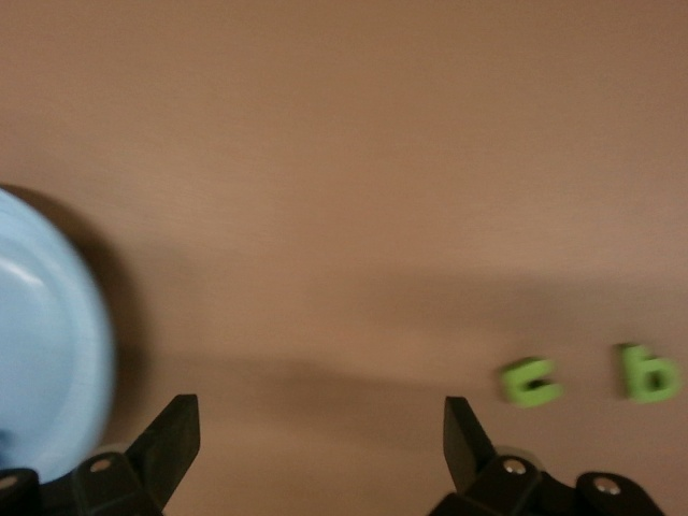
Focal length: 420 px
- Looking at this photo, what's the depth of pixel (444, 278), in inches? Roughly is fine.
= 9
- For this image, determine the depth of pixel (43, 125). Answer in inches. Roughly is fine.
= 9
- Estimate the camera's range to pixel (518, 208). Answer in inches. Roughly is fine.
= 9
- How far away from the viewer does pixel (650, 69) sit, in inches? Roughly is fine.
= 9
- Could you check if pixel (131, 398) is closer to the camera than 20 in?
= yes
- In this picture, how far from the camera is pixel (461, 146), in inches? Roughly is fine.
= 9
